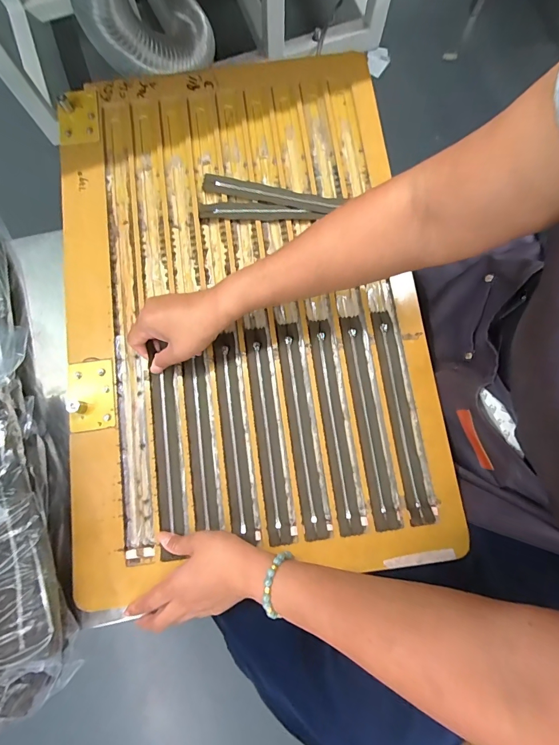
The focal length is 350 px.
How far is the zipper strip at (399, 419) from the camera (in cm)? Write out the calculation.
Opposite edges: (383, 311), (423, 525)
Real size ≈ 26.7 cm
Apparent size = √((423 - 383)² + (525 - 311)²) = 218 px
Depth = focal length · real size / apparent size = 350 · 26.7 / 218 = 42.9 cm
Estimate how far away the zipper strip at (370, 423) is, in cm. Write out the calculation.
Opposite edges: (351, 317), (389, 530)
Real size ≈ 26.4 cm
Apparent size = √((389 - 351)² + (530 - 317)²) = 216 px
Depth = focal length · real size / apparent size = 350 · 26.4 / 216 = 42.8 cm
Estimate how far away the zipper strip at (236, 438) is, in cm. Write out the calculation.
Opposite edges: (224, 333), (247, 541)
Real size ≈ 25.5 cm
Apparent size = √((247 - 224)² + (541 - 333)²) = 209 px
Depth = focal length · real size / apparent size = 350 · 25.5 / 209 = 42.7 cm
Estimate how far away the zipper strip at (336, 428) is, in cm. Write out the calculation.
Opposite edges: (318, 321), (354, 535)
Real size ≈ 26.4 cm
Apparent size = √((354 - 318)² + (535 - 321)²) = 217 px
Depth = focal length · real size / apparent size = 350 · 26.4 / 217 = 42.6 cm
